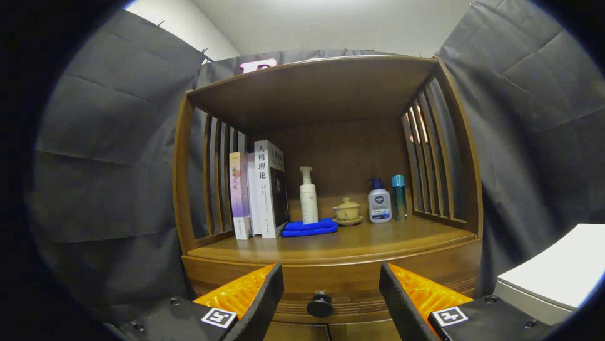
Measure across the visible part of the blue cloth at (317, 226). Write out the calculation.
True size ≈ 13.0 cm
Edge pixels: (283, 230), (337, 224)
Apparent size = √((337 − 283)² + (230 − 224)²) = 54 px
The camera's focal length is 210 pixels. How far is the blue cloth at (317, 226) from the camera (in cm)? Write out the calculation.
Distance = focal length × true size / apparent size = 210 × 13.0 / 54 = 50.6 cm
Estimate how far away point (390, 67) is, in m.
0.334
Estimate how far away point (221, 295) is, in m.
0.087
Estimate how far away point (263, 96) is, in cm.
41.3
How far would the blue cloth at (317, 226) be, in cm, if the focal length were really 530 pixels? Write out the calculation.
Distance = focal length × true size / apparent size = 530 × 13.0 / 54 = 127.6 cm
